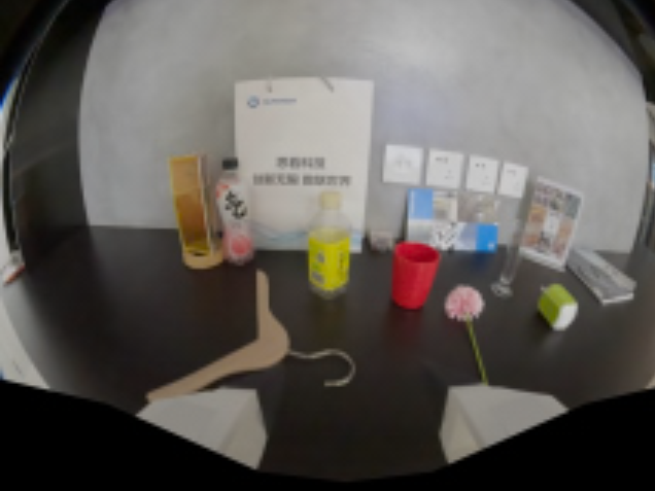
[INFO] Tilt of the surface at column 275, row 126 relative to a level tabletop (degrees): 86
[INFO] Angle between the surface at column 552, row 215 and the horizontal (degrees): 86
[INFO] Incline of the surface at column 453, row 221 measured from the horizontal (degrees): 70
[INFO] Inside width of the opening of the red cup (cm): 6.0
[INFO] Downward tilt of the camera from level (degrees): 27
